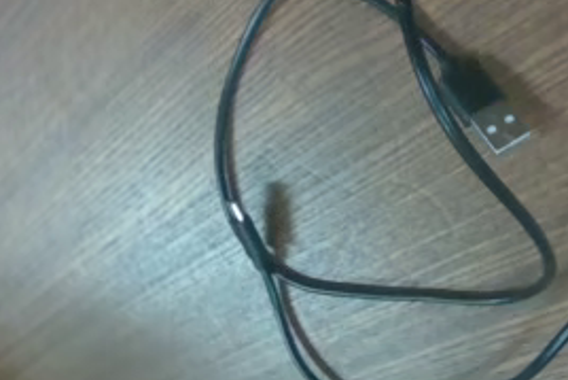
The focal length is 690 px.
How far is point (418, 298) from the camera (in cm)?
22.8
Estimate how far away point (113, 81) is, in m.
0.27
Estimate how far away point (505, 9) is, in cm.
19.6
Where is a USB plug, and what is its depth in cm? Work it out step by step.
Location: (473, 90)
Edge pixels: (450, 62), (512, 145)
Apparent size = √((512 − 450)² + (145 − 62)²) = 104 px
Real size ≈ 3.0 cm
Depth = focal length × real size ÷ apparent size = 690 × 3.0 ÷ 104 = 19.9 cm
